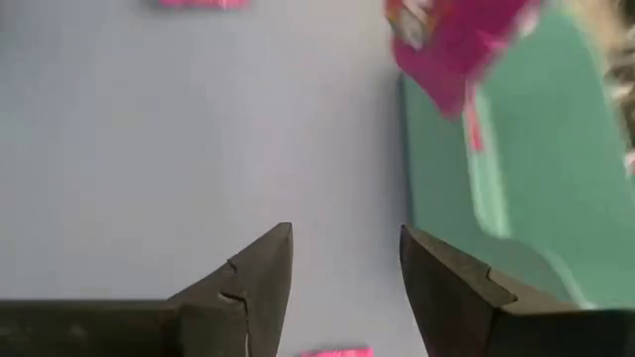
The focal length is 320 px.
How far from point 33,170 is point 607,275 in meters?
0.43

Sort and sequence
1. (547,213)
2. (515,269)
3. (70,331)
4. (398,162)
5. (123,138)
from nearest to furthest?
(70,331) < (123,138) < (515,269) < (398,162) < (547,213)

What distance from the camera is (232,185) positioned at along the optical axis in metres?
0.21

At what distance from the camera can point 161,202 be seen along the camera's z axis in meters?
0.18

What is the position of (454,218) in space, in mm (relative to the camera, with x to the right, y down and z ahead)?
(101, 29, 241)

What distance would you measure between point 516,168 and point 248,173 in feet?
1.04

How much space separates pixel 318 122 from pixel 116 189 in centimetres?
14.9

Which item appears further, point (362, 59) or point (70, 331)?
point (362, 59)

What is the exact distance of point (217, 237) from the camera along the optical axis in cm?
19.4

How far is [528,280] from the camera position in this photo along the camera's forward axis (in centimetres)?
19.4

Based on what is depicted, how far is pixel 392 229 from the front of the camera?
0.896 feet

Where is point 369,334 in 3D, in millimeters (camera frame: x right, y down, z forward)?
(36, 113, 235)

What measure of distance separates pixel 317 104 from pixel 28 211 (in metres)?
0.19

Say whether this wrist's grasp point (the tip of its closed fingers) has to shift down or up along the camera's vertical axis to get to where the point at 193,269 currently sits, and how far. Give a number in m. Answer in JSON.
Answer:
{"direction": "down", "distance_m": 0.032}

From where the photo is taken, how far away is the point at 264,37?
249mm

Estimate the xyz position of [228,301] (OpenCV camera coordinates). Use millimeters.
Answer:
(-16, 22, 57)

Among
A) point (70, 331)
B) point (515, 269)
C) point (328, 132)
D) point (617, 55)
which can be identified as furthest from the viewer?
point (617, 55)

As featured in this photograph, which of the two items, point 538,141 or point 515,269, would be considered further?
point 538,141

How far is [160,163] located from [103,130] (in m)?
0.03

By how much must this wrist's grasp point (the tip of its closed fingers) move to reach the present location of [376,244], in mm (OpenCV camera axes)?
(35, 34, 151)

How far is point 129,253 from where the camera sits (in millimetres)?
167

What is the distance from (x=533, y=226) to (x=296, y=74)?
29.8 centimetres

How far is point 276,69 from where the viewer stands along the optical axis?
0.25m

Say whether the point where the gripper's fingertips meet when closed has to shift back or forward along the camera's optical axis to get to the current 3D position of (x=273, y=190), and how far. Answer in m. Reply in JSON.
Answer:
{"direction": "forward", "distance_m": 0.113}

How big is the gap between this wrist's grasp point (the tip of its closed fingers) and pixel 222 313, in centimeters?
6.7

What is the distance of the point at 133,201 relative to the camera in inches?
6.86

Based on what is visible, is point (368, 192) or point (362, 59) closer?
point (368, 192)
